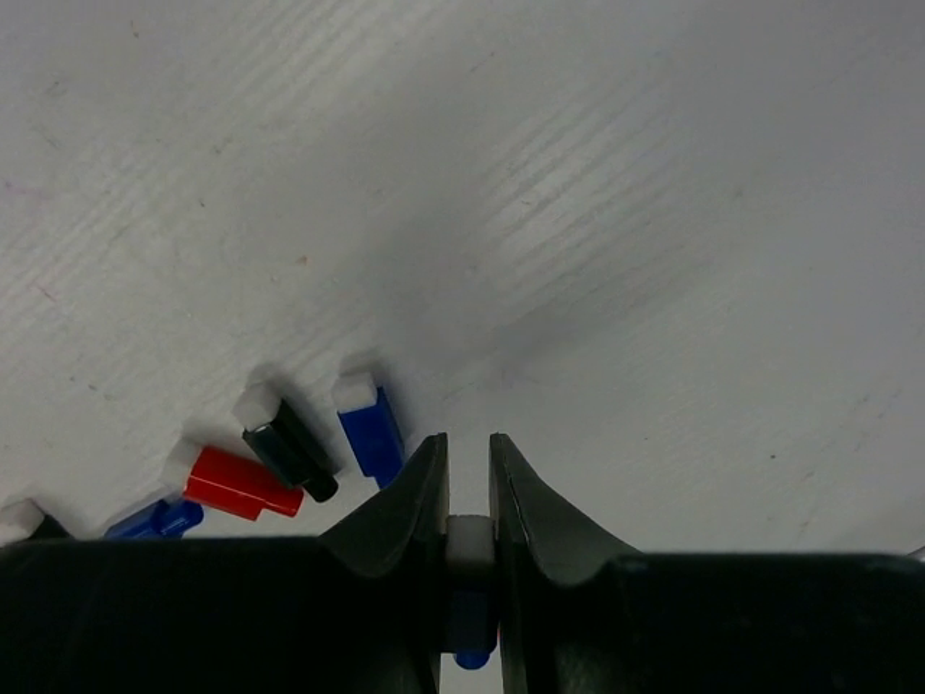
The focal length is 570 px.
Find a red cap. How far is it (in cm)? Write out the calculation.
Location: (223, 480)
Endpoints: (167, 462), (299, 506)
Size in pixels = √((299 - 167)² + (506 - 462)²) = 139 px
True size ≈ 4.1 cm
Depth = focal length × true size / size in pixels = 570 × 4.1 / 139 = 16.8 cm
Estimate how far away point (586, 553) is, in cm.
7.6
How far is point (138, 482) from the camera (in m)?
0.177
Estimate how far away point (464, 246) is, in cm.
15.3
